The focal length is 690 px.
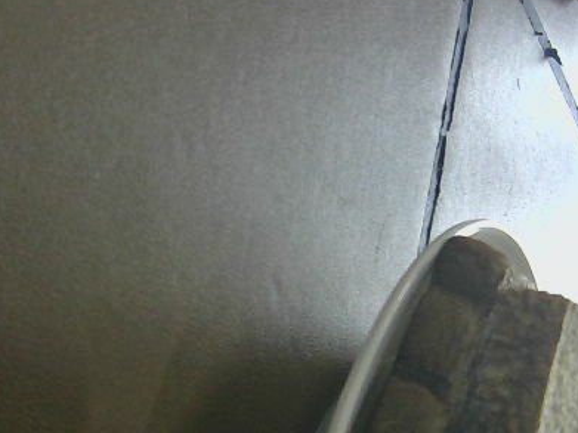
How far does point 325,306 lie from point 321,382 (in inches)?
0.87

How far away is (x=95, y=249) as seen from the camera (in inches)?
5.02

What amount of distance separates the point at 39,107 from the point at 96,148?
0.55 inches

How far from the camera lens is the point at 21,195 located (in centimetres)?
11.4

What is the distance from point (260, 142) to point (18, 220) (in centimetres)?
7.1

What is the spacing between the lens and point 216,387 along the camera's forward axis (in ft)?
0.52

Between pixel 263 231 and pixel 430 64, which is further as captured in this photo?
pixel 430 64

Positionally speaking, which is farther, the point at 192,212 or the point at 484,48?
the point at 484,48

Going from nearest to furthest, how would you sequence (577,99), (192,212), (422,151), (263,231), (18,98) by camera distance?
(18,98) → (192,212) → (263,231) → (422,151) → (577,99)

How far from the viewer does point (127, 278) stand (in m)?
0.14

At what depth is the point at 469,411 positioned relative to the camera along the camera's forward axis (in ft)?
0.54

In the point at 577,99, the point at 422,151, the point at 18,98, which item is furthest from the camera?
the point at 577,99

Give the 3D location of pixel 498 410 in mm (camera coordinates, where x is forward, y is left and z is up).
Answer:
(161, -49, -45)

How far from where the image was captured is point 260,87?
169 millimetres

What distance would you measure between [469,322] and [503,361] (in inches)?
0.48

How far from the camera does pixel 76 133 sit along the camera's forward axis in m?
0.12

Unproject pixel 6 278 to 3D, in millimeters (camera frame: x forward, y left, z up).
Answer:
(112, 47, -10)

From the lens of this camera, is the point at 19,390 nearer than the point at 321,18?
Yes

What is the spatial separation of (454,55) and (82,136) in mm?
186

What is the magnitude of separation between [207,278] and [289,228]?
1.36 inches

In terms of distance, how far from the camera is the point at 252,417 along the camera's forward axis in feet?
0.56

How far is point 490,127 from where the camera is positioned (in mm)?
313

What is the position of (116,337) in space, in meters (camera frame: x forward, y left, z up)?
(0.133, 0.034, -0.024)
